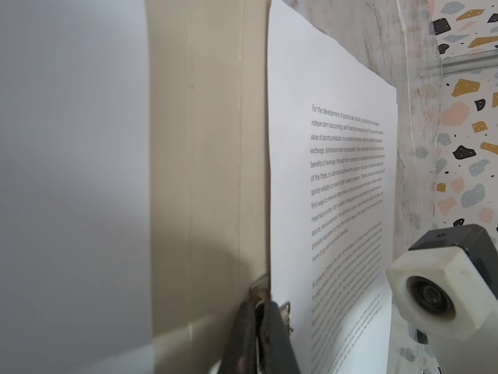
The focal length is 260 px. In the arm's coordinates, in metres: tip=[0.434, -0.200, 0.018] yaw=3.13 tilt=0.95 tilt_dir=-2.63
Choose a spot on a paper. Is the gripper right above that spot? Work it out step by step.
Paper: at (331, 103)
Spot straight below the gripper: (245, 315)
Error right in the image ≈ 0.072 m
Error up in the image ≈ 0.085 m
Image right, in the arm's axes = (cos(yaw), sin(yaw)) = (cos(3.13), sin(3.13)) = (-1.000, 0.012)
Image up, in the arm's axes = (-sin(yaw), cos(yaw)) = (-0.012, -1.000)
Move = error right × image right + error up × image up = 0.072 × (-1.000, 0.012) + 0.085 × (-0.012, -1.000) = (-0.073, -0.084) m
Target = tip + move = (0.434, -0.200) + (-0.073, -0.084) = (0.361, -0.284) m
Distance to move = √((-0.073)² + (-0.084)²) = 0.111 m
Lined up (within 0.02 m)? 0.111 ≥ 0.02, so no
